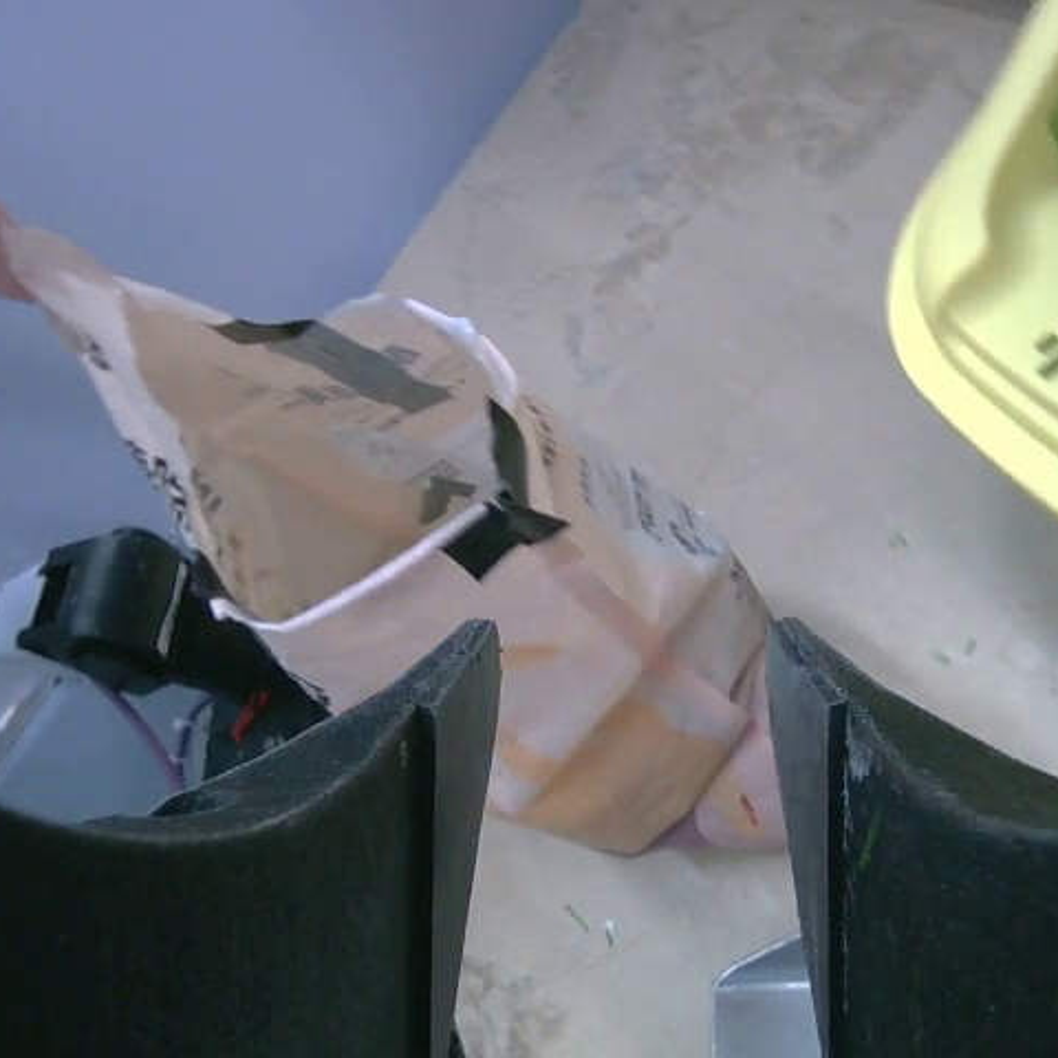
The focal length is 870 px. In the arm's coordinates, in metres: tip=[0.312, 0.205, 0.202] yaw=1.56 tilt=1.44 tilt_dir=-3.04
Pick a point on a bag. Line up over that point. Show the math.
Bag: at (366, 483)
Spot straight below the gripper: (1007, 810)
Gap right in the image ≈ -0.077 m
Gap up in the image ≈ 0.056 m
Image right, in the arm's axes = (cos(yaw), sin(yaw)) = (cos(1.56), sin(1.56)) = (0.011, 1.000)
Image up, in the arm's axes = (-sin(yaw), cos(yaw)) = (-1.000, 0.011)
Move = gap right × image right + gap up × image up = -0.077 × (0.011, 1.000) + 0.056 × (-1.000, 0.011) = (-0.057, -0.076) m
New position = tip + move = (0.312, 0.205) + (-0.057, -0.076) = (0.255, 0.129) m
Length of the move = √((-0.057)² + (-0.076)²) = 0.095 m
Lined up before moving (within 0.02 m)? 0.095 ≥ 0.02, so no
